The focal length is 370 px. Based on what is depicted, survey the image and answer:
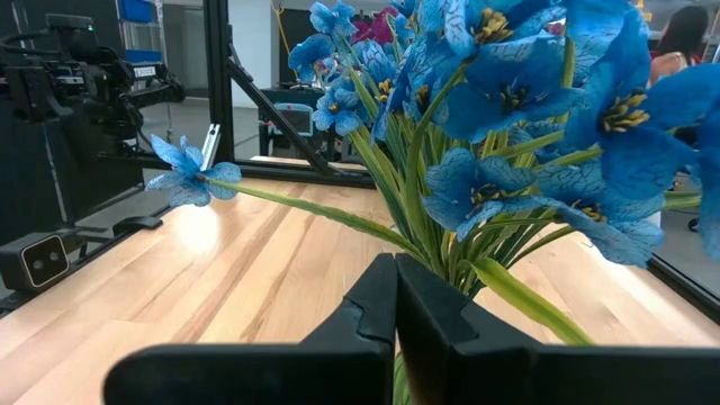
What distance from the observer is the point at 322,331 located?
0.199 feet

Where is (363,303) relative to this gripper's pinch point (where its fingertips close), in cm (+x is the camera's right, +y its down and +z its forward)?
(-1.0, 0.1, -3.8)

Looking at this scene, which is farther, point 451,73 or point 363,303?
point 451,73

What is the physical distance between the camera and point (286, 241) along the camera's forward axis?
514 millimetres

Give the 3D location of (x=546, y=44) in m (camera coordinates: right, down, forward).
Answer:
(0.041, -0.036, 0.081)

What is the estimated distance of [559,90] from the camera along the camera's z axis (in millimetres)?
86

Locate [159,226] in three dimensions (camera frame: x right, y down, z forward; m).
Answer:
(-0.295, 0.032, 0.526)

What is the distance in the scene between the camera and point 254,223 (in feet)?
1.84

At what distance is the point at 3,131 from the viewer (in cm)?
190.1

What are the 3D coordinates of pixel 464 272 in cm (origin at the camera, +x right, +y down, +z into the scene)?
(4.0, 2.7, 14.3)

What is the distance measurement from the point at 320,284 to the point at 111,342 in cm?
20.2

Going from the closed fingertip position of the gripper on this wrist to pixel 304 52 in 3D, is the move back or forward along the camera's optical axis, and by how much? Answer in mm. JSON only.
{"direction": "forward", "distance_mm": 147}

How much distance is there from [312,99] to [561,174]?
9.065 ft

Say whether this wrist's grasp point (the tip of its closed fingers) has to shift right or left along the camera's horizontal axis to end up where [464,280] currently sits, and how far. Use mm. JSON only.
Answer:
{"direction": "right", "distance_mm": 30}

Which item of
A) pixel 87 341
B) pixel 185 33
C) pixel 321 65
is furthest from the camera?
pixel 185 33

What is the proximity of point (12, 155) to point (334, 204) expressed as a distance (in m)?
2.27

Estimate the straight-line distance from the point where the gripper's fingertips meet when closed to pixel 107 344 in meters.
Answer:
0.32

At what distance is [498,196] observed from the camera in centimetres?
10.3

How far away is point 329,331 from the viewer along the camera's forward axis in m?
0.06

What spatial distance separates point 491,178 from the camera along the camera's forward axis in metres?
0.10

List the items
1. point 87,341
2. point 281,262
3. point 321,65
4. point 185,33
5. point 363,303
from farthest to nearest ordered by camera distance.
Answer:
1. point 185,33
2. point 281,262
3. point 87,341
4. point 321,65
5. point 363,303

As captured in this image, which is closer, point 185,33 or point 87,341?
point 87,341

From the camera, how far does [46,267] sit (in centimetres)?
36.8

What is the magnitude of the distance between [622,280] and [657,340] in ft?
0.41

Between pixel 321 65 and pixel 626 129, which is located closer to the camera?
pixel 626 129

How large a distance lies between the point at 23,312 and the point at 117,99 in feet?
1.77

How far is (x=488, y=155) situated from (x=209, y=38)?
0.72m
